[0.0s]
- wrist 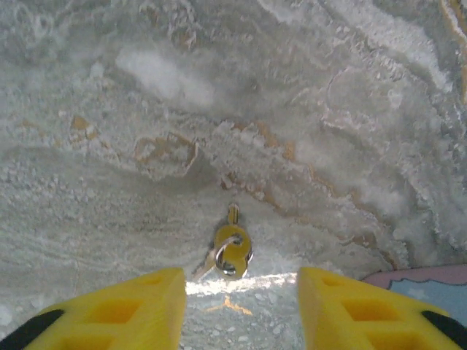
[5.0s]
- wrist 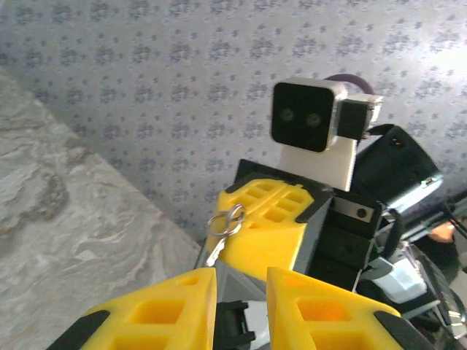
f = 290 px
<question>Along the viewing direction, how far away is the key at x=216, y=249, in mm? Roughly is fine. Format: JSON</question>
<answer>{"answer_mm": 104}</answer>
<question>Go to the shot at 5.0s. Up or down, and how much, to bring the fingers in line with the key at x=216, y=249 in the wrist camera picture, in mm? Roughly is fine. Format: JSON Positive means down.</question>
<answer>{"down_mm": -2}</answer>
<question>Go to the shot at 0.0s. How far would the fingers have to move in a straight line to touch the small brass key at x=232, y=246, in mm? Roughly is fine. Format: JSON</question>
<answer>{"answer_mm": 21}</answer>
